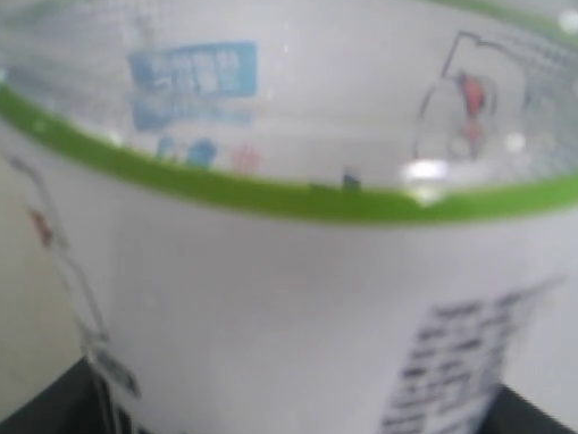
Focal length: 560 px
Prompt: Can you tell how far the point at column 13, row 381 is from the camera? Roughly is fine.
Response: 22cm.

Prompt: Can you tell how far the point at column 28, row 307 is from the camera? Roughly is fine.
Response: 26cm.

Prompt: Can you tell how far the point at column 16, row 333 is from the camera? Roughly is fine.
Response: 24cm.

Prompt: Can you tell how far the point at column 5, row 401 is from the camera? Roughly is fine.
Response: 21cm.

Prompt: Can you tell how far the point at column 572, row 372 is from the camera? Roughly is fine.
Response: 25cm.

